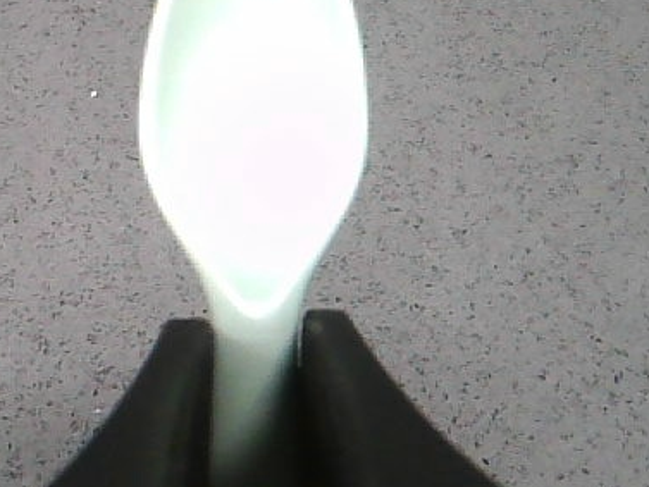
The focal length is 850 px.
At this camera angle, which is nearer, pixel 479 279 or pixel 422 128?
pixel 479 279

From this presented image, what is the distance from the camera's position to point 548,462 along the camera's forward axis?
1.210 feet

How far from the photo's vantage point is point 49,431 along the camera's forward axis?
1.122 ft

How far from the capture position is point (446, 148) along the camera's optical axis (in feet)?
1.403

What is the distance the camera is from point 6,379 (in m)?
0.347

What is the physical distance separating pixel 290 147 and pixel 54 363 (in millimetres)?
261

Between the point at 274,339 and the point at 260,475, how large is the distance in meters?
0.019

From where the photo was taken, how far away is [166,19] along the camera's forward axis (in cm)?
12.0

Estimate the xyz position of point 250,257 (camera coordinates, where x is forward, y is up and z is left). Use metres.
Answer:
(0.118, -0.002, 0.010)

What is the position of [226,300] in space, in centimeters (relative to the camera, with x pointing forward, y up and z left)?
(11.4, -0.8, 1.3)

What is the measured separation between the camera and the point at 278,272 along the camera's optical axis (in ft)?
0.386

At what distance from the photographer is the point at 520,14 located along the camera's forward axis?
47.3 centimetres

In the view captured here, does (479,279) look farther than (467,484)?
Yes

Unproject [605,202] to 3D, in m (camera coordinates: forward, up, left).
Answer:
(0.427, 0.021, -0.135)

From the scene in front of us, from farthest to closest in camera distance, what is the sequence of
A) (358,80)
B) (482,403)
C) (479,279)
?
(479,279) > (482,403) > (358,80)

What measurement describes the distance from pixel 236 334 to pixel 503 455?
27.7 cm

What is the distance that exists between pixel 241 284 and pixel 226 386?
0.044 feet

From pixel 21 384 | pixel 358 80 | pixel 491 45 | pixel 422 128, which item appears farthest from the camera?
pixel 491 45

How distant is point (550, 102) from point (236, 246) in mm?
363

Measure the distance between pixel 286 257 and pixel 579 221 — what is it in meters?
0.327

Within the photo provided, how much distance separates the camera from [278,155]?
12.4 cm

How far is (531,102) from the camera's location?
0.448 meters
